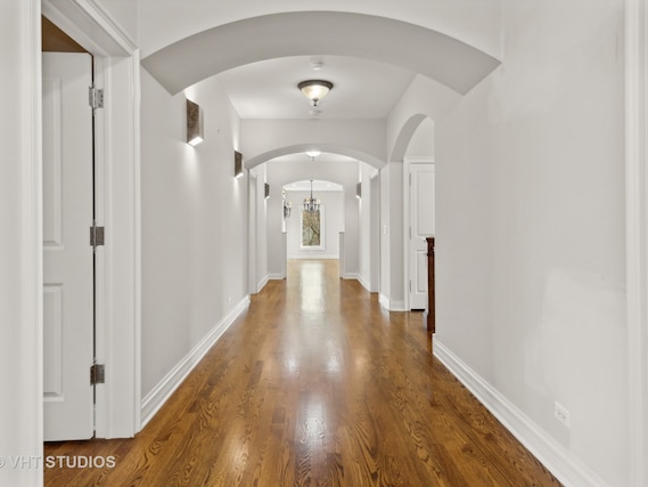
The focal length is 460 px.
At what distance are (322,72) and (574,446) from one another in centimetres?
377

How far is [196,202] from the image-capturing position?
379 centimetres

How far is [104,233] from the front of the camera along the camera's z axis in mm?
2317

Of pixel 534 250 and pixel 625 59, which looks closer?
pixel 625 59

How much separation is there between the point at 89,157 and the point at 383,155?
4.61 m

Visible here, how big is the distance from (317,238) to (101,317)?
1446 cm

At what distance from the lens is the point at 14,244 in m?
1.40

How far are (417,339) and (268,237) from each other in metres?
6.06

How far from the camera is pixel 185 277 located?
3412mm

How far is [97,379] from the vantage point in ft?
7.66

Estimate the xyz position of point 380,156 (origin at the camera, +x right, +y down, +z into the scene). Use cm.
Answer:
(79, -120, 636)

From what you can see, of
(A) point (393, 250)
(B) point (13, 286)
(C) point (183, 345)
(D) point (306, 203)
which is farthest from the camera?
(D) point (306, 203)

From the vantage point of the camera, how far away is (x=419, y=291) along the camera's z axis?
237 inches

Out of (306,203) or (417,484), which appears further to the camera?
(306,203)

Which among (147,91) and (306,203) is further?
(306,203)

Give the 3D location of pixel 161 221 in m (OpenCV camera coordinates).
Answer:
(-1.03, -0.14, 2.86)

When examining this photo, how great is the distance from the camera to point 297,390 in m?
3.02

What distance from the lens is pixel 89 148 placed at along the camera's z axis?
2.29 meters

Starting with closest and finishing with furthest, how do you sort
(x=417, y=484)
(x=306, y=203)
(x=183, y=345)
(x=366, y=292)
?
(x=417, y=484) < (x=183, y=345) < (x=366, y=292) < (x=306, y=203)

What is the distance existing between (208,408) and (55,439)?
2.62 ft

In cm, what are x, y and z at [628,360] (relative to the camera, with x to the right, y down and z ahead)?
(103, 40, 156)

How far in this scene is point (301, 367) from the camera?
11.5ft

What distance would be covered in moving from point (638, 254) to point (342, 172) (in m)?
8.85
